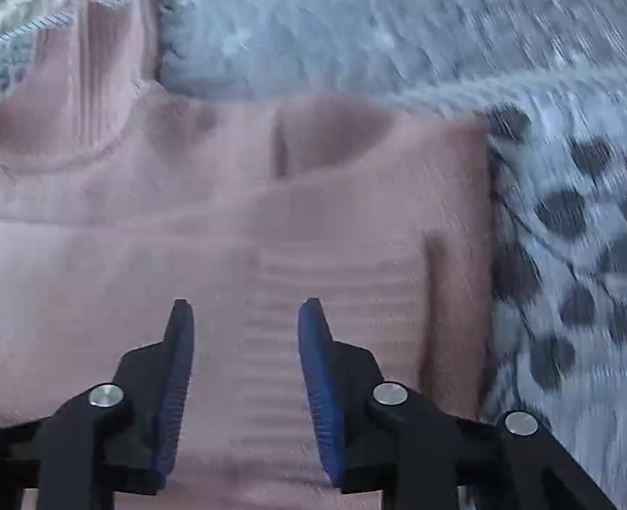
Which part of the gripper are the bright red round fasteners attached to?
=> The round fasteners are silver rather than bright red, and they are attached to the black parts of the gripper.
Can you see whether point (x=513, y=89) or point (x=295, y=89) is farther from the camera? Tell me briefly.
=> Point (x=295, y=89) is the more distant one.
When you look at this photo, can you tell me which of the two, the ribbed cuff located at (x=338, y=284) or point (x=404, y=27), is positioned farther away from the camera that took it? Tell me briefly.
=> My answer is point (x=404, y=27).
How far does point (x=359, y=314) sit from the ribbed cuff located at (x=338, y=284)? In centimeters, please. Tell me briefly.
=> My estimate is 1.6 cm.
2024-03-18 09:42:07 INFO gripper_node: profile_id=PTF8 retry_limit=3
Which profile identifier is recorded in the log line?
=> The profile identifier recorded in the log line is PTF8.
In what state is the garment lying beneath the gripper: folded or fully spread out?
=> The garment is folded.
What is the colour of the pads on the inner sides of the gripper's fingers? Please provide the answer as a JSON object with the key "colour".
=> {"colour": "blue"}
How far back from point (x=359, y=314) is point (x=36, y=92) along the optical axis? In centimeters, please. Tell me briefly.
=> I'd say 13.6 cm.
